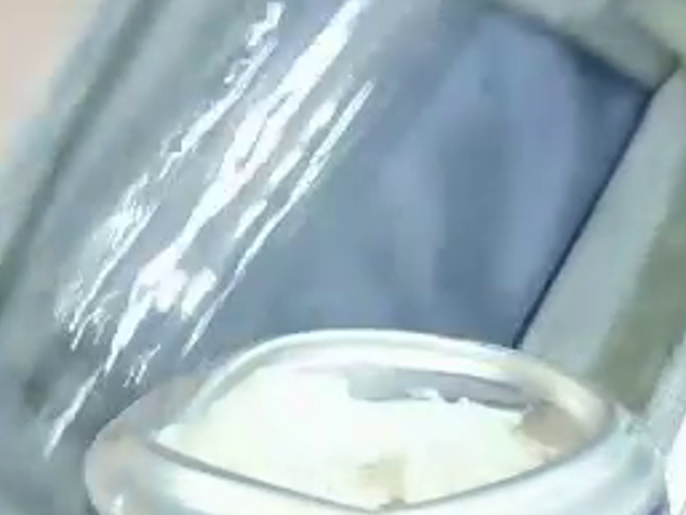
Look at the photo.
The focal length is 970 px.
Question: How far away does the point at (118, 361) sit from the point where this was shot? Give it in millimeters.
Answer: 362 millimeters

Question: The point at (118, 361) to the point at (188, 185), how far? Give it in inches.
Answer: 3 inches

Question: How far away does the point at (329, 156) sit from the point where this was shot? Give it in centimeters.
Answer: 38 centimeters

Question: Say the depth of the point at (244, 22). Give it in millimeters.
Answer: 377 millimeters

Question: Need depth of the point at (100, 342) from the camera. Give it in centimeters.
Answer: 36 centimeters

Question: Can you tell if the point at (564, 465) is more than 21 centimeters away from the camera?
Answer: No

